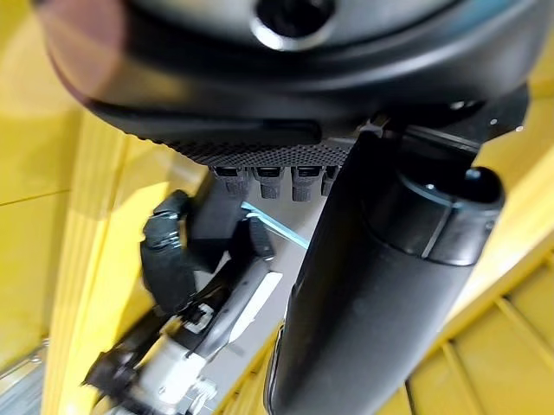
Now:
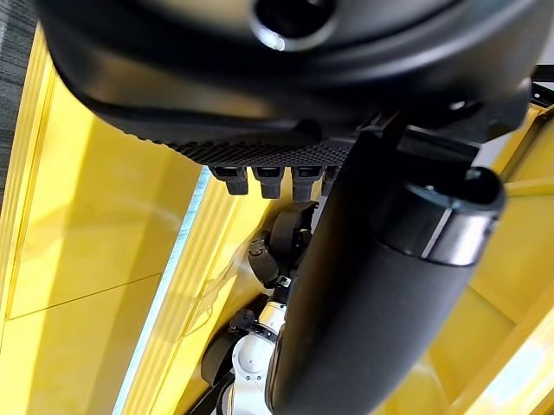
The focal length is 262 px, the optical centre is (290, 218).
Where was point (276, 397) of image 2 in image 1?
on the gripper
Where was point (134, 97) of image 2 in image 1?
on the gripper
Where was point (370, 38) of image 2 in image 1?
on the gripper
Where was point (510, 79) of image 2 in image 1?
on the gripper
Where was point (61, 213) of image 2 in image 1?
out of view
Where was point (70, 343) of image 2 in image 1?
out of view
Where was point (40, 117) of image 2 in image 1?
out of view
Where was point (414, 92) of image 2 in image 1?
on the gripper
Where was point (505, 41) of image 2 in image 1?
on the gripper
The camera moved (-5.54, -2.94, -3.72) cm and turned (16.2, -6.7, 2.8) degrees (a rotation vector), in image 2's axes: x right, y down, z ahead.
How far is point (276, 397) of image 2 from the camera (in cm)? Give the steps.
Match in image 1: it moves with the camera, so can't triangulate
Estimated depth ~ 9.2 cm
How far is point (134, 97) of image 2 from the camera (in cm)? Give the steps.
Match in image 1: it moves with the camera, so can't triangulate
Estimated depth ~ 5.4 cm
